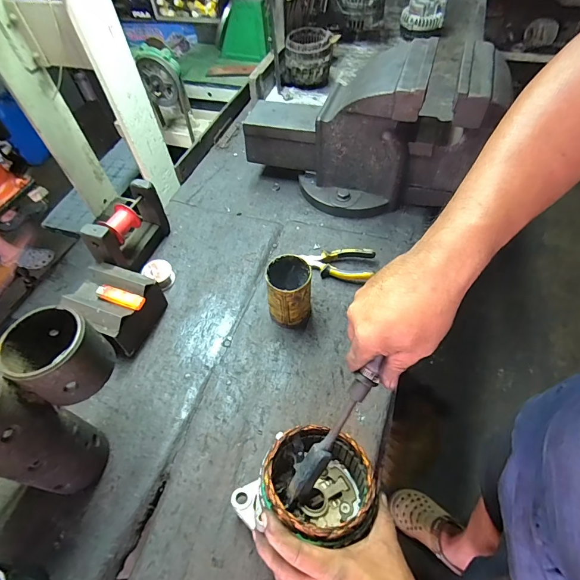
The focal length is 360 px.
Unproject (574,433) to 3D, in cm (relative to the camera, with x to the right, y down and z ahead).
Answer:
(26.3, 13.3, 32.9)

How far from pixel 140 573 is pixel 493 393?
1348 mm

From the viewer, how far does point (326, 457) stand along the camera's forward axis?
1.328ft

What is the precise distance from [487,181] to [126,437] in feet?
1.856

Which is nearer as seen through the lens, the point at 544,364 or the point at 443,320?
the point at 443,320

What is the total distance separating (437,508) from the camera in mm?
1113

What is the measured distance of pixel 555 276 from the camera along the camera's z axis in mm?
1632

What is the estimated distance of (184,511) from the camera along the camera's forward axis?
0.482m

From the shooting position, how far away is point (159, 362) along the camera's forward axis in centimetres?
60.3

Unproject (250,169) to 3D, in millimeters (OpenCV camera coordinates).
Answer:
(-101, -312, 919)

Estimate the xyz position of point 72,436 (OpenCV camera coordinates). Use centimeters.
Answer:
(-27.0, 18.1, 44.1)

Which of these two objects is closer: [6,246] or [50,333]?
[50,333]

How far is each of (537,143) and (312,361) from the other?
0.428m

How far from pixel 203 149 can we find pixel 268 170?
193 mm

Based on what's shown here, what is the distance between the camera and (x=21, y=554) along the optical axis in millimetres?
456

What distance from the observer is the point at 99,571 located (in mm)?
442

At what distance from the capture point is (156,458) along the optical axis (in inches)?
20.29

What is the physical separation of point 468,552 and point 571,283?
128.4 centimetres

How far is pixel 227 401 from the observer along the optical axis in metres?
0.564

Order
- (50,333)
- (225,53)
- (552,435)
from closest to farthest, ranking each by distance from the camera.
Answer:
(552,435)
(50,333)
(225,53)

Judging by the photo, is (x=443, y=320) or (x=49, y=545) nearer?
(x=443, y=320)

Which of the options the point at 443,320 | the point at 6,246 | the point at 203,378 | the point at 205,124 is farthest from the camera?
the point at 6,246

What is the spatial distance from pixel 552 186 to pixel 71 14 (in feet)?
2.699
